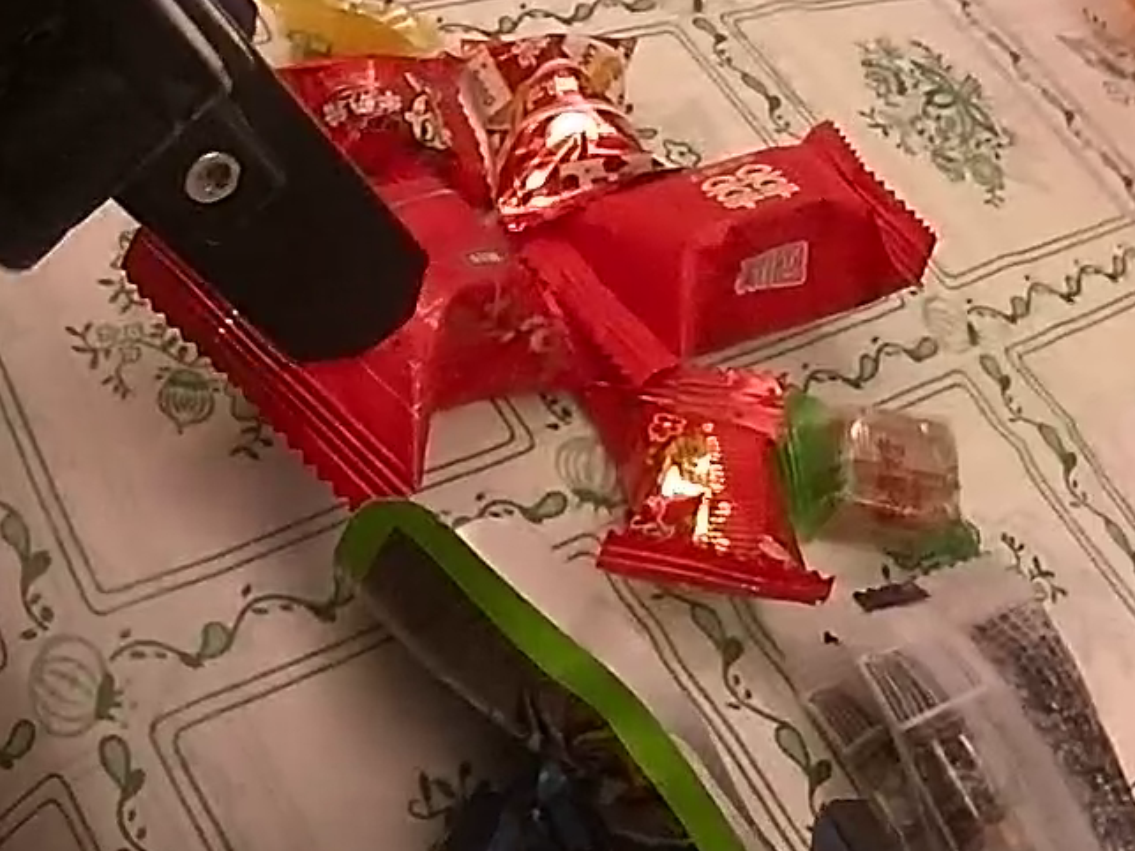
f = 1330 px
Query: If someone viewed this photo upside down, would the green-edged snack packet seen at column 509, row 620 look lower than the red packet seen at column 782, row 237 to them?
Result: no
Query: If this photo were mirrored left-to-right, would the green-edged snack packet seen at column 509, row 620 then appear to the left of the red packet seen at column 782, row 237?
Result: no
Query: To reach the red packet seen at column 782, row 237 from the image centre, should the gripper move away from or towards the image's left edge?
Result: away from
